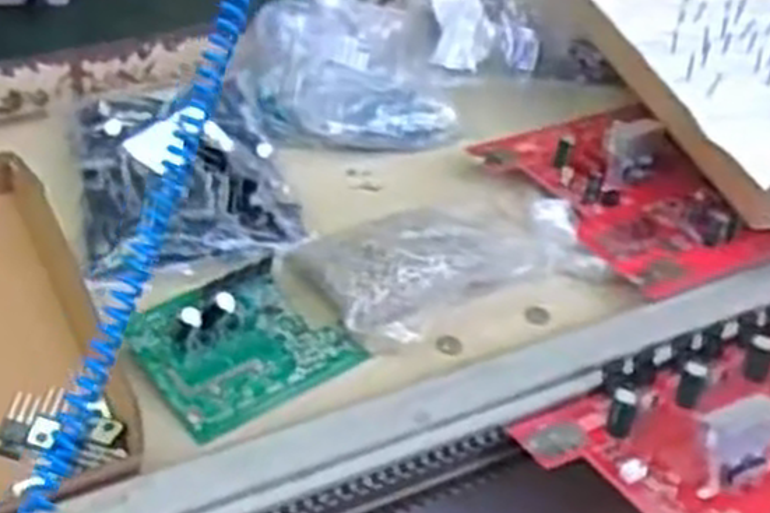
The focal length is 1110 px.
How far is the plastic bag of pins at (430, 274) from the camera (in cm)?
75.8
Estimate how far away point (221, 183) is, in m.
0.781
